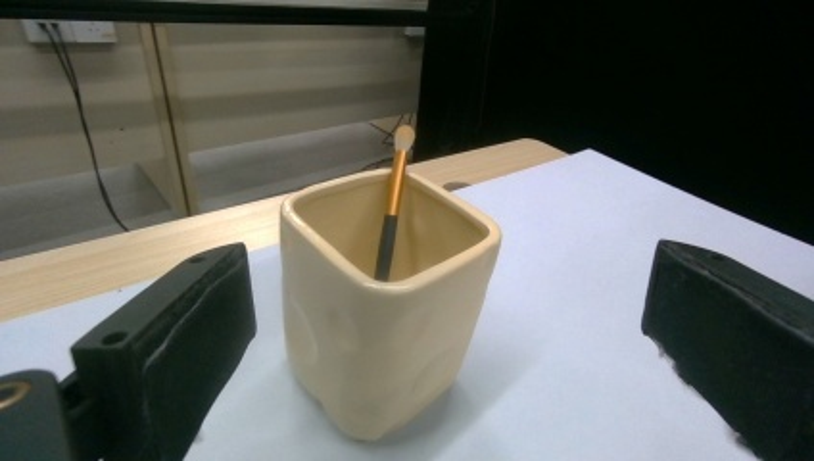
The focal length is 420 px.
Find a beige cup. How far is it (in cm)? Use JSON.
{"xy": [377, 333], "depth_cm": 16.0}
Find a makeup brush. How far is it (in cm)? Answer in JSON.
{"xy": [406, 135], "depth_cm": 22.4}
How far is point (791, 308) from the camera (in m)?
0.060
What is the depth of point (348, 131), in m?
2.022
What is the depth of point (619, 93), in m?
1.032
